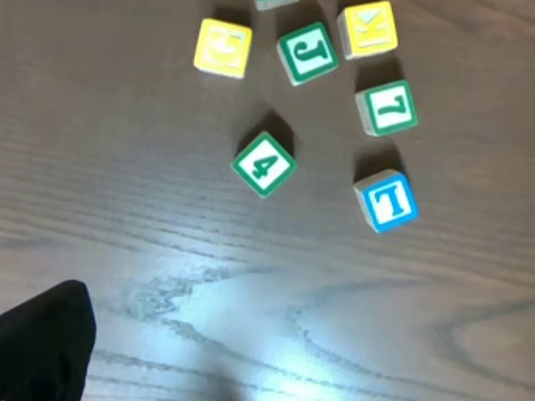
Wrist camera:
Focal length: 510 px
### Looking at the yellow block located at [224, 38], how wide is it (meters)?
0.031 m

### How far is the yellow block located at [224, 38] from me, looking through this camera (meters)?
0.306 m

